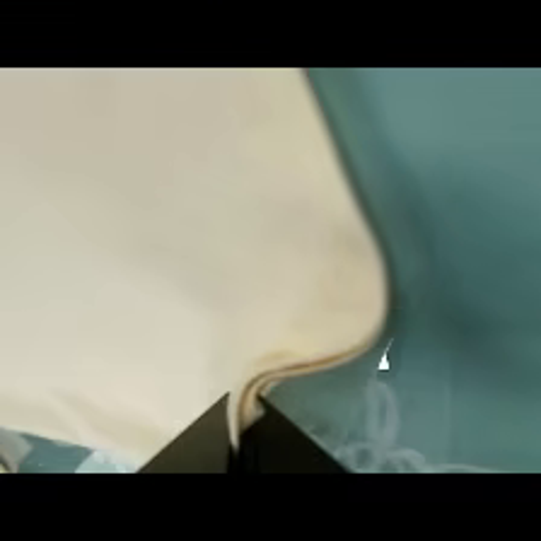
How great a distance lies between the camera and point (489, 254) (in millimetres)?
131

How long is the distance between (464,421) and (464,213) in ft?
0.218

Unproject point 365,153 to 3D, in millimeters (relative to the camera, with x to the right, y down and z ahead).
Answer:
(32, -36, 135)

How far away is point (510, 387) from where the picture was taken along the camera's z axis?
147 mm

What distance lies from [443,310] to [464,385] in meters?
0.025

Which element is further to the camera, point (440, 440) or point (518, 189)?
point (440, 440)

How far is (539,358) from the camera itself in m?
0.138

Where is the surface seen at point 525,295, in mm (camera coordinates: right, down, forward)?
(68, -1, 131)

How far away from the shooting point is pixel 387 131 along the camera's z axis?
0.129 metres

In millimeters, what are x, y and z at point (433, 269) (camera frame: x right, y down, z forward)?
(51, -8, 142)

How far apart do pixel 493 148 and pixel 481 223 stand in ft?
0.058

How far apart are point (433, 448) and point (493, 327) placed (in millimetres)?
53

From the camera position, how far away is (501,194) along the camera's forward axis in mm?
121

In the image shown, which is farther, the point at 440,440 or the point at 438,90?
the point at 440,440

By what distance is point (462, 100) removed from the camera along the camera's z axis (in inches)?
4.54

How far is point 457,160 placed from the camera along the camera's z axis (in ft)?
0.404

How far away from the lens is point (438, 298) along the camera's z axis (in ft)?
0.477

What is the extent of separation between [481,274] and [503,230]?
1.3cm

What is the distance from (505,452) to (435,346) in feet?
0.126

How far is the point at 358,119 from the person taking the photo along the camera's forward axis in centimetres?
13.1
